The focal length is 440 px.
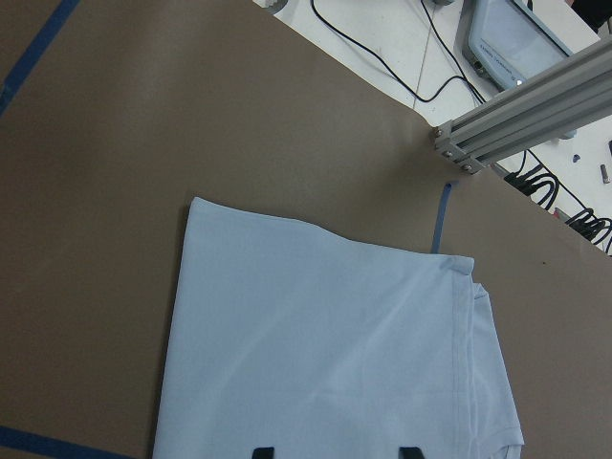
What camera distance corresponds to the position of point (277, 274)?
373 millimetres

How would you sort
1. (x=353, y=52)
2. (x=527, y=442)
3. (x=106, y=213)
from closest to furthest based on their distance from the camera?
(x=106, y=213)
(x=527, y=442)
(x=353, y=52)

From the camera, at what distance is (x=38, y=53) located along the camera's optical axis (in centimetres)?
31.5

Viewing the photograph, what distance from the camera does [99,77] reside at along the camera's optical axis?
0.334 meters

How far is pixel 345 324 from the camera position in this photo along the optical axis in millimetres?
396

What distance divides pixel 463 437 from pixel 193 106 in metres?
0.400

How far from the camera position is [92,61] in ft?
1.095

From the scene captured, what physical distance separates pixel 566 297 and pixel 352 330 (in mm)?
353

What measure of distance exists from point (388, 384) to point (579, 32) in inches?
40.36

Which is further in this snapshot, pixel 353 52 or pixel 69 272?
pixel 353 52

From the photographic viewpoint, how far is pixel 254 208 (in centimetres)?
37.7

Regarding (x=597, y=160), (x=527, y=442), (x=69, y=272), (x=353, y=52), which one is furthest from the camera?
(x=597, y=160)

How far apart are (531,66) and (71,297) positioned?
2.823 ft

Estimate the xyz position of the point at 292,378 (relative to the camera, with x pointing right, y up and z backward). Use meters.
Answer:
(-0.012, -0.118, -0.358)

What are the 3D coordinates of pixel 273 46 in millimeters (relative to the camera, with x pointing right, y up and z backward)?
(-32, 178, -426)

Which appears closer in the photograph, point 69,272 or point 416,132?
point 69,272

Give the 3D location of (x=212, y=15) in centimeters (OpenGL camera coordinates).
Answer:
(-8.4, 19.4, -39.8)

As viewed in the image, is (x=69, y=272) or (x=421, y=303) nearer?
(x=69, y=272)

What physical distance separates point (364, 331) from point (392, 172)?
0.171 m

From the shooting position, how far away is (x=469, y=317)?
0.478 metres

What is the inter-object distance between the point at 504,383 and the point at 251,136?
374mm

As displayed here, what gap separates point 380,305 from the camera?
1.384ft

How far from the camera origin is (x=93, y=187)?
314 mm
